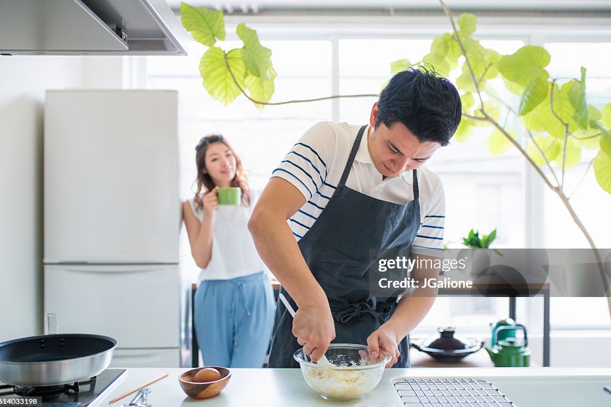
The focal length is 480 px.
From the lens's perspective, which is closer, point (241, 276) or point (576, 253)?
point (241, 276)

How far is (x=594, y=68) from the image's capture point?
3.33 m

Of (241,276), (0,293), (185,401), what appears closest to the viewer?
(185,401)

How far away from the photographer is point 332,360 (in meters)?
1.10

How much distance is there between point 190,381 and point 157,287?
158 cm

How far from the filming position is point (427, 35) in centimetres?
329

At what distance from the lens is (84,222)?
2422 mm

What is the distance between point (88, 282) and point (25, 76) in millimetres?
1041

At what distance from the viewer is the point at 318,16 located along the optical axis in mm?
3135

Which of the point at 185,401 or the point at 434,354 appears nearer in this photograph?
the point at 185,401

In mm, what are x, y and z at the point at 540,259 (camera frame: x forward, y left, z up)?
(3078, -1496, -356)

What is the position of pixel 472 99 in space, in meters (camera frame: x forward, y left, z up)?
(2.47, -0.85, 0.53)

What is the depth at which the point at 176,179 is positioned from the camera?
2443mm

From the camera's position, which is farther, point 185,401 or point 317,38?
point 317,38

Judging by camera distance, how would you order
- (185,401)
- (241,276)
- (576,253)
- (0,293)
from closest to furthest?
(185,401) → (0,293) → (241,276) → (576,253)

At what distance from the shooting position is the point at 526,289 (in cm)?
259

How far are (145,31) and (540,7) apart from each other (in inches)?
113

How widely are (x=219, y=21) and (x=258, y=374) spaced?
1412 mm

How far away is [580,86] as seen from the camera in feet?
6.35

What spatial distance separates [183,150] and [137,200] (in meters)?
0.38

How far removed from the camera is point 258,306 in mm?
2510

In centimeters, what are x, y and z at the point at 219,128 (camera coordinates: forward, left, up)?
(332, 59, 51)

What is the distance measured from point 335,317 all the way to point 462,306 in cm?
229
